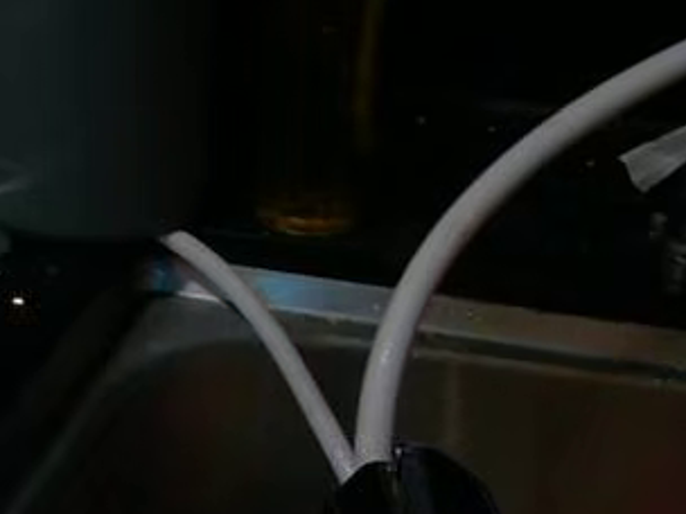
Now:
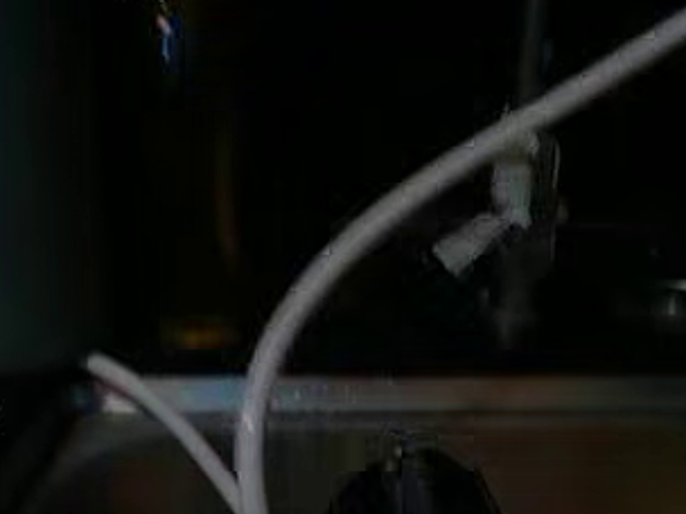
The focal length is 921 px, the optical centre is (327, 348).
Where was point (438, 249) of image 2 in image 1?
[627, 158]
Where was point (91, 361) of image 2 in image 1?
[172, 237]
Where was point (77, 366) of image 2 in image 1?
[156, 240]
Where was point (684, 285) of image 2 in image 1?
out of view
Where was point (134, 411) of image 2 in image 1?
[217, 303]
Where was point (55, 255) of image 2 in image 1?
[145, 97]
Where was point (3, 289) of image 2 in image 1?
[76, 132]
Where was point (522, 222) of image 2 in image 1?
out of view
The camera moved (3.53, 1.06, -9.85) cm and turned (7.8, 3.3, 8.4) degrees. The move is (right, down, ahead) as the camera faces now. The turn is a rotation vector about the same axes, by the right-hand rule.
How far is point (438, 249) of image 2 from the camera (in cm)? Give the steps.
In image 1: (627, 158)
Lens distortion: small
With the camera's turn undone = (627, 158) rotated by (-7.8, -3.3, -8.4) degrees = (543, 251)
Disparity in x = 543 - 438 = 105 px
Pixels from centre = 543 - 327 = 216 px
Depth = (focal length × move right - pixels from centre × move ahead) / disparity = (921 × 3.53 - 216 × (-9.85)) / 105 = (3251.13 - (-2127.6)) / 105 = 5378.73 / 105 = 51.2 cm
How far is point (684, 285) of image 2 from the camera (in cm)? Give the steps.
In image 1: out of view, so can't triangulate
Depth ≈ 57.4 cm
